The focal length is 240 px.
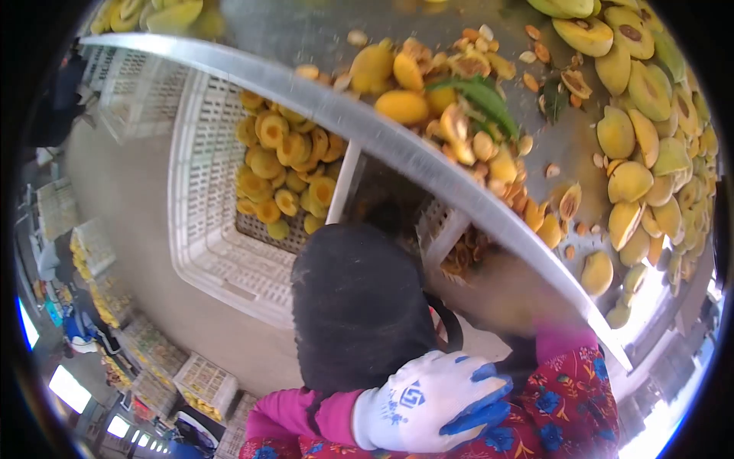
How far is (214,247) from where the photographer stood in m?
0.54

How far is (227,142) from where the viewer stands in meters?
0.46

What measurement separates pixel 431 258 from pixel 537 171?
215mm

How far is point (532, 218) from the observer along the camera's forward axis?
0.531 feet

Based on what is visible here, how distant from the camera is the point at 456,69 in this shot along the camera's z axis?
0.452 feet

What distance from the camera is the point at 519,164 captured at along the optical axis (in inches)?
6.49

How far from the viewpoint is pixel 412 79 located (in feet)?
0.44

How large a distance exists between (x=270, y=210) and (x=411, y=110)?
1.791 feet

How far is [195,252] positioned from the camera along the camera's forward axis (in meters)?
0.46

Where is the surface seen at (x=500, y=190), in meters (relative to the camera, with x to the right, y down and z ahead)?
(0.091, -0.031, 0.150)

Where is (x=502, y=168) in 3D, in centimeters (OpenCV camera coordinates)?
(9.4, -4.7, 14.8)

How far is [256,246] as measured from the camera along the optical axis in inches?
24.35

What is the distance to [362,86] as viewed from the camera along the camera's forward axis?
150 millimetres

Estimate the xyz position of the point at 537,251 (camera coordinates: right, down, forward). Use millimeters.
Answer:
(121, 12, 142)
